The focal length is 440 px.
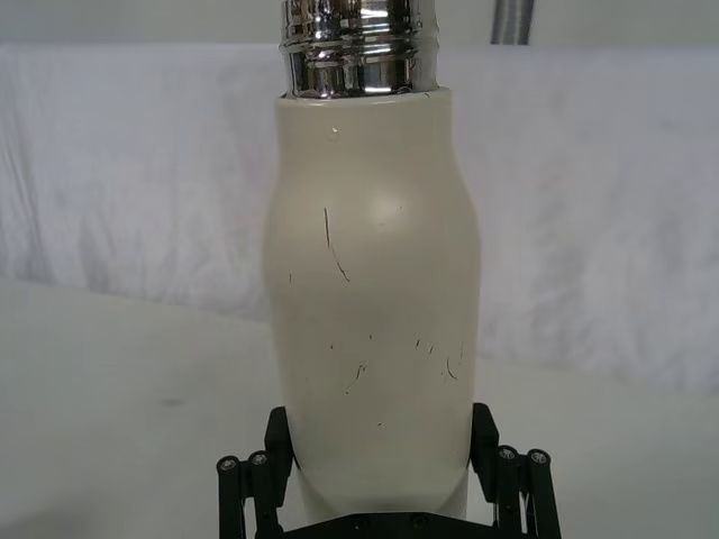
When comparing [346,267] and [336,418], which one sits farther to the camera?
[336,418]

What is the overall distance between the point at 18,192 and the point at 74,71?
0.212 meters

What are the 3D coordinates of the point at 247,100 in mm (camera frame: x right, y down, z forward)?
(-135, -204, 508)

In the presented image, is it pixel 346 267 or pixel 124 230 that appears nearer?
pixel 346 267

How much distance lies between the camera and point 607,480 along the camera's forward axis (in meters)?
0.329

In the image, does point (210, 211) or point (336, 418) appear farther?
point (210, 211)

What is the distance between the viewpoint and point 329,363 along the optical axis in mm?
129

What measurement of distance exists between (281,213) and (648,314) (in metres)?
0.492

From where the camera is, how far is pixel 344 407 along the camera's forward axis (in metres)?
0.135

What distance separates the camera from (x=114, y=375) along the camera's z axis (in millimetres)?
433

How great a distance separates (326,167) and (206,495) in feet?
0.930

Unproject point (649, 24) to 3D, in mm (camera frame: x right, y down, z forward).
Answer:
(359, -318, 552)

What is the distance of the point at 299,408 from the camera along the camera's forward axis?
0.144m

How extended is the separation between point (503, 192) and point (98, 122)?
20.50 inches

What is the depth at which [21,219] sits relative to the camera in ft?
2.167

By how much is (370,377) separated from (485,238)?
389 mm

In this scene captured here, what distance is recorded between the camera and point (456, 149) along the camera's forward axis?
1.518ft

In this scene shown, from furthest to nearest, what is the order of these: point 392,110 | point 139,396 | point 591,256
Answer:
point 591,256 → point 139,396 → point 392,110

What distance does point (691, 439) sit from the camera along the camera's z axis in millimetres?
374

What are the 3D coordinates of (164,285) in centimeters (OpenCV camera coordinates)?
(-29.1, 1.3, 64.0)

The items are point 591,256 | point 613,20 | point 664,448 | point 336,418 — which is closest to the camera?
point 336,418

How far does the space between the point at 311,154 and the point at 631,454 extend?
377mm

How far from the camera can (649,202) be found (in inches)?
17.31
